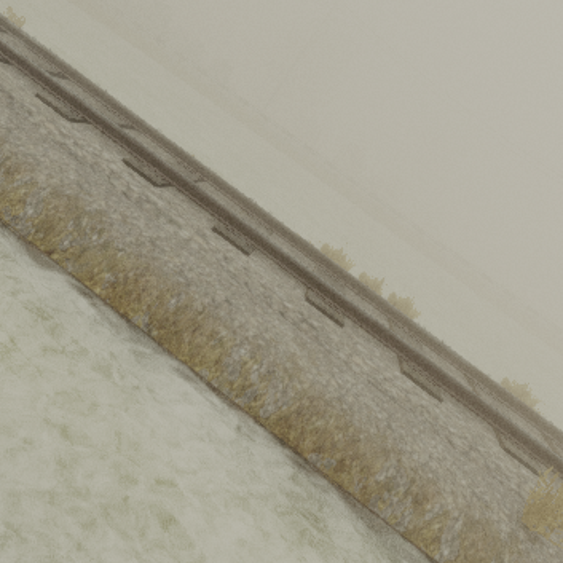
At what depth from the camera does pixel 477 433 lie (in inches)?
248

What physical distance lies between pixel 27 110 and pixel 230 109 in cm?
3109

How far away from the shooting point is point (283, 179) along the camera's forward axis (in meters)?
26.3

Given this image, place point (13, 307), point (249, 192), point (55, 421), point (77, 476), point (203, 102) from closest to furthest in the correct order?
1. point (77, 476)
2. point (55, 421)
3. point (13, 307)
4. point (249, 192)
5. point (203, 102)

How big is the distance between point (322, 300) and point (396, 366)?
116 centimetres

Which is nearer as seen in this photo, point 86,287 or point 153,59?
point 86,287

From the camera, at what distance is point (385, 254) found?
26306 millimetres

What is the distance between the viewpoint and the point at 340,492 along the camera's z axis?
478cm

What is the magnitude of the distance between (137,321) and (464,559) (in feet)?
11.9

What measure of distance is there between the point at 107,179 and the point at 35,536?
3883 millimetres

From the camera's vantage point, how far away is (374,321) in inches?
262

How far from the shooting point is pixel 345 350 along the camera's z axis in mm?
5921

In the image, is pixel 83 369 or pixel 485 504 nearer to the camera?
pixel 83 369

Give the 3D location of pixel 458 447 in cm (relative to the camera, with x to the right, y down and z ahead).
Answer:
(185, 178, 587)

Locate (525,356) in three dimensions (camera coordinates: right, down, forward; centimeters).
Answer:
(1142, 359, 2676)

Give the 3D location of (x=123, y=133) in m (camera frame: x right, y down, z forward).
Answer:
(-2.09, -1.96, 6.48)

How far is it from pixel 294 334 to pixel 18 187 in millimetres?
3212

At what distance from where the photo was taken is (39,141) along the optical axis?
533cm

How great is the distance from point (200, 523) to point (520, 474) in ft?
12.6

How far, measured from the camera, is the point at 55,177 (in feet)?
16.3

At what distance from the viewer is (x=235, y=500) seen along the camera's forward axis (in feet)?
14.4

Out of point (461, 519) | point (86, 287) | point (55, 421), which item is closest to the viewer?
point (55, 421)

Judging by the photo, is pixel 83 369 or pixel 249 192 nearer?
pixel 83 369
